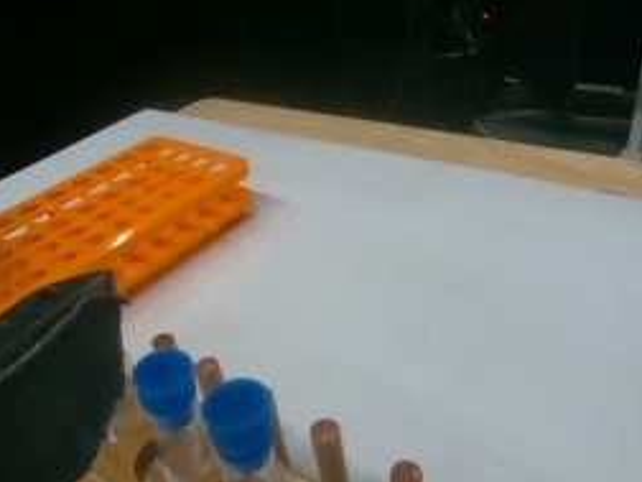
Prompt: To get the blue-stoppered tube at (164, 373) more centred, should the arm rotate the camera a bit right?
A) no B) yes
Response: A

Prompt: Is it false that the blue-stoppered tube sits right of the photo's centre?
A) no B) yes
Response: B

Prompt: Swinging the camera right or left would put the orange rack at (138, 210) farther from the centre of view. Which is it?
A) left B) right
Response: B

